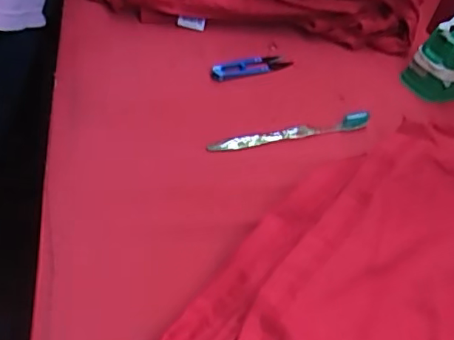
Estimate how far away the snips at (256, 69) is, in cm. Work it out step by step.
Edge pixels: (210, 75), (291, 61)
True size across the view: about 9.7 cm
Size in pixels = sqrt((291 - 210)^2 + (75 - 61)^2) = 82 px
Focal length: about 550 px
Depth = focal length * true size / size in pixels = 550 * 9.7 / 82 = 65.1 cm
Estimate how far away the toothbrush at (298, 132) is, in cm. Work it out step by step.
Edge pixels: (208, 151), (370, 118)
True size across the view: about 17.2 cm
Size in pixels = sqrt((370 - 208)^2 + (151 - 118)^2) = 165 px
Depth = focal length * true size / size in pixels = 550 * 17.2 / 165 = 57.3 cm
